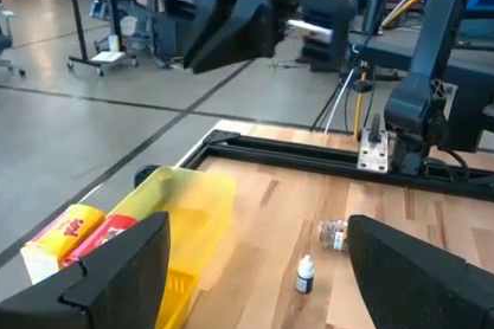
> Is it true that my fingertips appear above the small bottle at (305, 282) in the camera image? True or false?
True.
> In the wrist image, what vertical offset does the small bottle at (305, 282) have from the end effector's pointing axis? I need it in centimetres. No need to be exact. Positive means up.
-22
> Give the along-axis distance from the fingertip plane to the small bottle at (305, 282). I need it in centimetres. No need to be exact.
27
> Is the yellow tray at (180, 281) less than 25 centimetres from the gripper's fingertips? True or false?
False.
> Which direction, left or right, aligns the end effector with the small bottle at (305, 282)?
right
